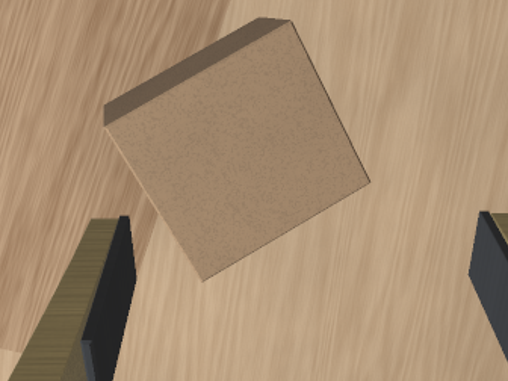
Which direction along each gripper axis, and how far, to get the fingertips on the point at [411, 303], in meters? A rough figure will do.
0.06 metres right, then 0.13 metres down, then 0.14 metres forward

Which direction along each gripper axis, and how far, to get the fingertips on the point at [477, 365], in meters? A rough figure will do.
0.10 metres right, then 0.17 metres down, then 0.13 metres forward

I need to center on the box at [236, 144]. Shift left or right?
Left

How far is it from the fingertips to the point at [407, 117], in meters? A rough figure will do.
About 0.17 metres

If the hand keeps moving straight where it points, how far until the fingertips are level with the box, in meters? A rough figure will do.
About 0.09 metres

